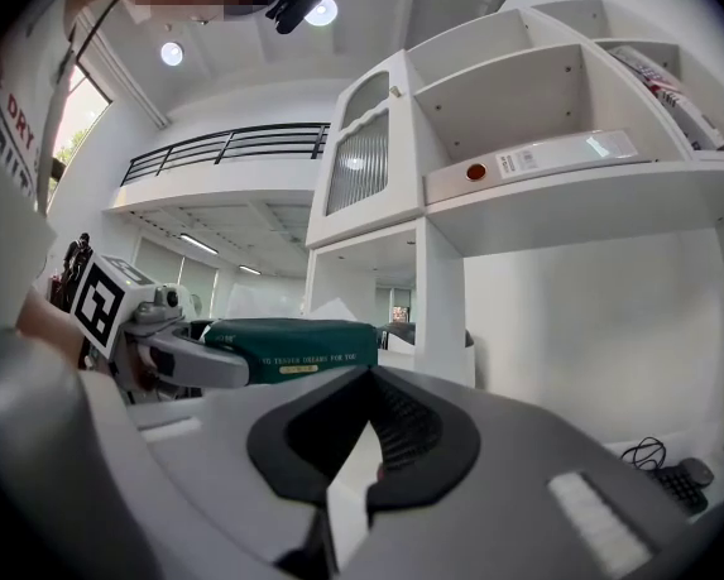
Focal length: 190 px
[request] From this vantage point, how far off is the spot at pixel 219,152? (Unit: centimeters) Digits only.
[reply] 218.8
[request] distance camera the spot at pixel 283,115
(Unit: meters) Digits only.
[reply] 2.203
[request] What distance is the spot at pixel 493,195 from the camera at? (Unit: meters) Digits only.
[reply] 0.190
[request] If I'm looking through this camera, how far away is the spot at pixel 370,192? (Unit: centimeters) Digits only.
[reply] 32.2
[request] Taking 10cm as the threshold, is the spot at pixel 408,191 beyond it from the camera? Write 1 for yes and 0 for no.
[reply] 1
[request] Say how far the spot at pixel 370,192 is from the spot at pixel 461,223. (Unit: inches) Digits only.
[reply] 6.7
